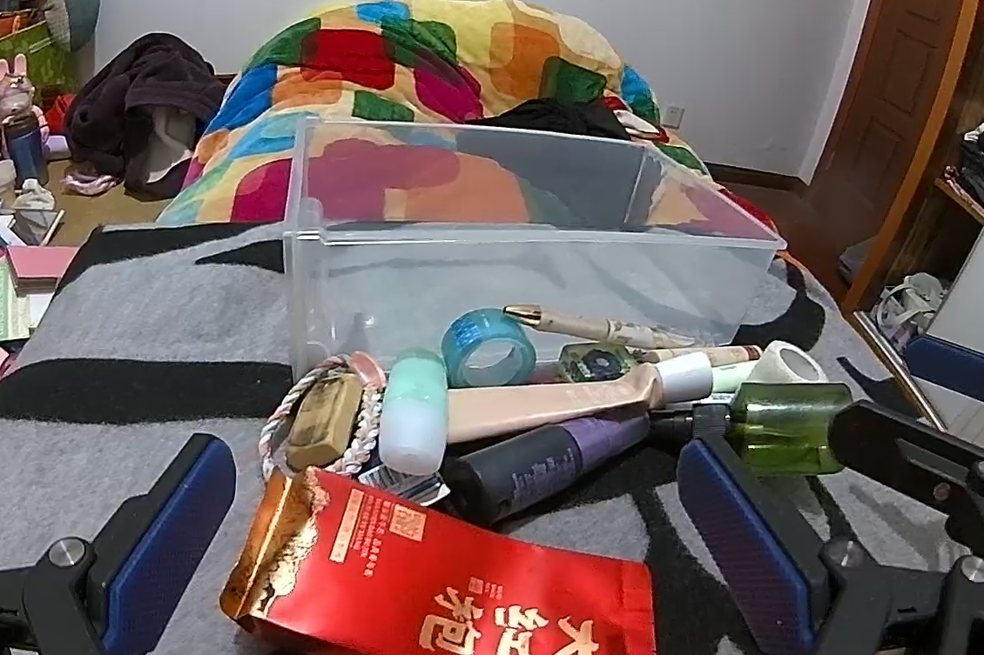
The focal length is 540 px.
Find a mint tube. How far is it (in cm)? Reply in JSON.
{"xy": [419, 413], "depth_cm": 18.7}
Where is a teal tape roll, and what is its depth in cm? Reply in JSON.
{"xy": [488, 348], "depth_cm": 22.4}
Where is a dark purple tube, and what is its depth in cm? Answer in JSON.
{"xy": [545, 465], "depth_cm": 17.8}
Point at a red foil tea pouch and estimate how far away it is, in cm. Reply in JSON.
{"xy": [458, 596], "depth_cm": 14.1}
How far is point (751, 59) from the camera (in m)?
1.863
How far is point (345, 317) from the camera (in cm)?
21.8
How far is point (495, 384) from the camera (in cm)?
23.1
